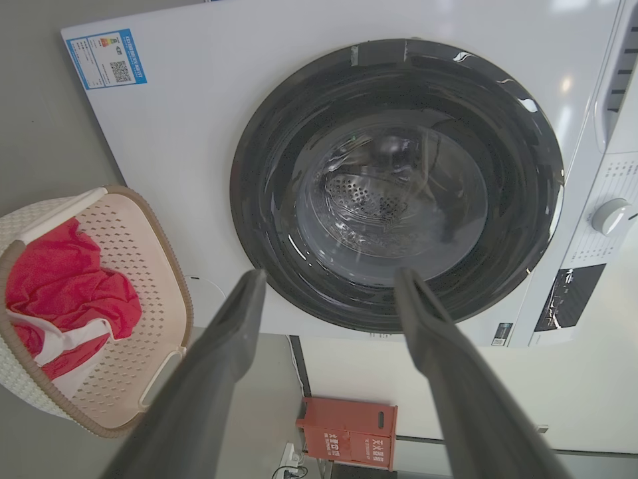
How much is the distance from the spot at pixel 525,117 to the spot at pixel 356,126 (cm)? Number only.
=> 23
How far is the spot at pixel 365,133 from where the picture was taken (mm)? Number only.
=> 505
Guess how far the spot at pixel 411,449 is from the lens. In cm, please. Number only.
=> 211
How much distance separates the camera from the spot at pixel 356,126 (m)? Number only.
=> 0.49
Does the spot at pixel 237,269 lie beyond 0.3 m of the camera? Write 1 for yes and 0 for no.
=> 1
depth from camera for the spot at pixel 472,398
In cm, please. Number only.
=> 7
